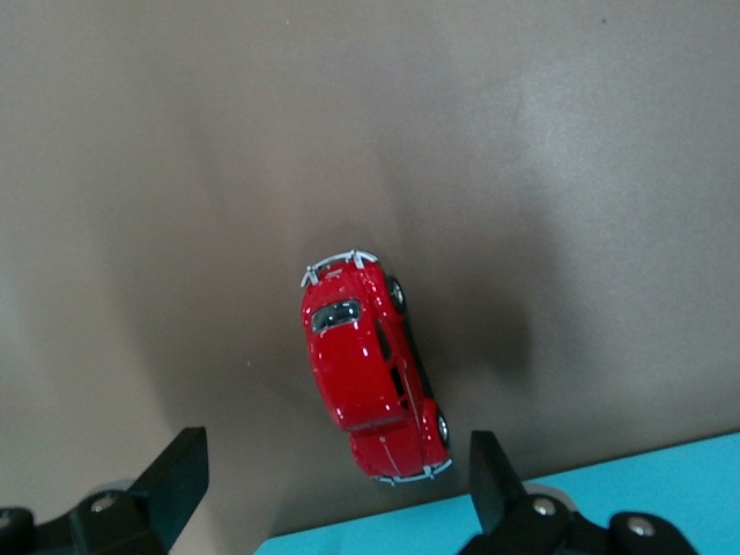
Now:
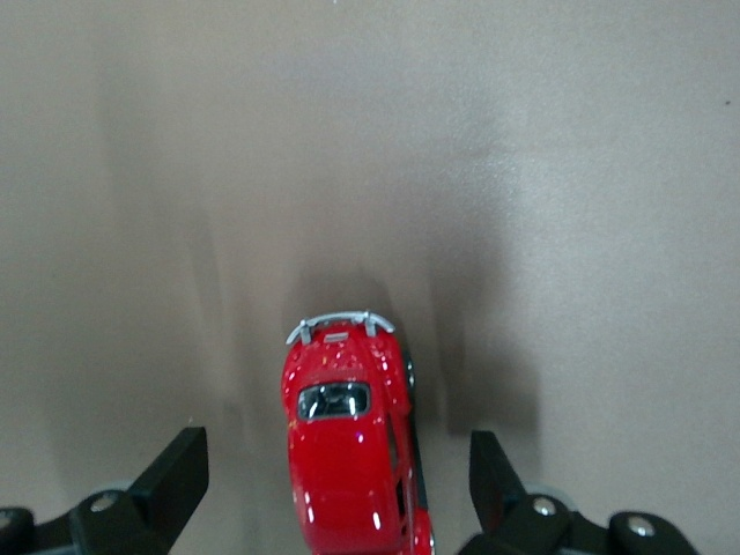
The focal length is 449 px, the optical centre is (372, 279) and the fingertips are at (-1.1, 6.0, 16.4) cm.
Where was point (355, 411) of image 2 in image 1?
[350, 320]
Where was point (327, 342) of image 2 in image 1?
[328, 278]
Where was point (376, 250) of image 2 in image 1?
[355, 204]
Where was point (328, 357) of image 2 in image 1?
[329, 287]
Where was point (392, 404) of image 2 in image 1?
[381, 314]
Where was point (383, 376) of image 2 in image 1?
[371, 294]
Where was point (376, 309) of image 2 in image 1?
[362, 248]
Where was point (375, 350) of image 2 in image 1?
[363, 277]
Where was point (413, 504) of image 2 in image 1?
[414, 390]
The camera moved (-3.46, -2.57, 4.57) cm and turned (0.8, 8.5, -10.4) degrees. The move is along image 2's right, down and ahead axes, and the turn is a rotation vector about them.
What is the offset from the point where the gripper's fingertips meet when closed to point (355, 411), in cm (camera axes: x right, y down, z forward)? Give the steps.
Same point in image 1: (350, 320)
Lens distortion: small
Corrected for the turn = (350, 320) rotated by (-0.8, -8.5, 10.4) degrees = (275, 316)
Parallax in y = 316 - 411 = -95 px
Pixels from centre = 316 - 279 = 37 px
Depth = (focal length * move down - pixels from centre * move ahead) / parallax = (449 * (-2.57) - 37 * 4.57) / (-95) = (-1153.93 - 169.09) / (-95) = -1323.02 / (-95) = 13.9 cm
Right of the camera = (x - centre x) * depth / focal length = (355 - 372) * 13.9 / 449 = -0.5 cm
Down from the camera = (y - centre y) * depth / focal length = (411 - 279) * 13.9 / 449 = 4.1 cm
Offset = (right, down, depth) - fingertips = (-0.5, 4.1, 13.9) - (-1.1, 6.0, 16.4) = (0.6, -1.9, -2.5) cm
Between the fingers? no
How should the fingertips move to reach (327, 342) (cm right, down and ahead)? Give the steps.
Same point in image 1: (328, 278)
Lens distortion: small
Corrected for the turn = (328, 278) rotated by (-0.8, -8.5, 10.4) degrees = (260, 270)
Parallax in y = 270 - 342 = -72 px
Pixels from centre = 270 - 279 = -9 px
Depth = (focal length * move down - pixels from centre * move ahead) / parallax = (449 * (-2.57) - (-9) * 4.57) / (-72) = (-1153.93 - (-41.13)) / (-72) = -1112.8 / (-72) = 15.5 cm
Right of the camera = (x - centre x) * depth / focal length = (327 - 372) * 15.5 / 449 = -1.6 cm
Down from the camera = (y - centre y) * depth / focal length = (342 - 279) * 15.5 / 449 = 2.2 cm
Offset = (right, down, depth) - fingertips = (-1.6, 2.2, 15.5) - (-1.1, 6.0, 16.4) = (-0.5, -3.8, -0.9) cm
Between the fingers? no
